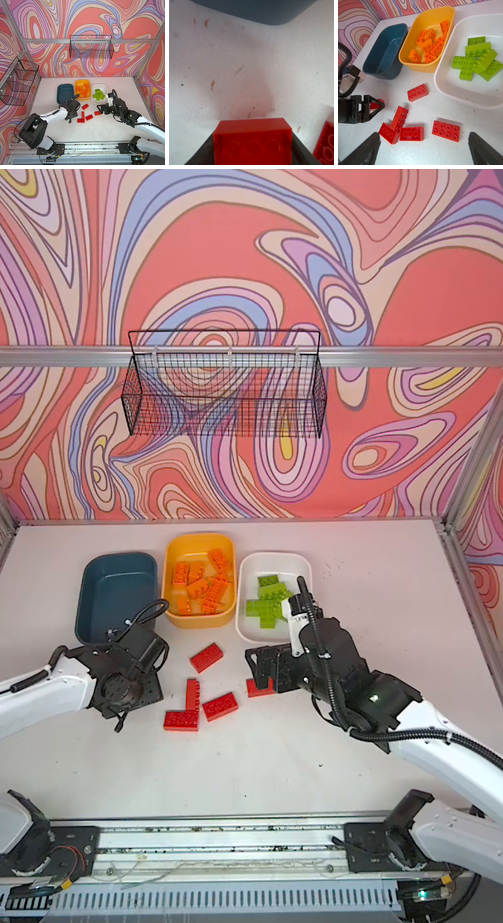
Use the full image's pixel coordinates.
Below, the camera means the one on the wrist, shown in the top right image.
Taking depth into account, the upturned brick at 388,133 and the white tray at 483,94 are 0.28 m apart.
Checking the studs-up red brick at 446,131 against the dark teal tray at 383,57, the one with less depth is the studs-up red brick.
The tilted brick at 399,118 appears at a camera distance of 0.28 m.
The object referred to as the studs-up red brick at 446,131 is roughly 0.06 m long.
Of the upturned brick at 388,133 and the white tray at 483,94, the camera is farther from the upturned brick.
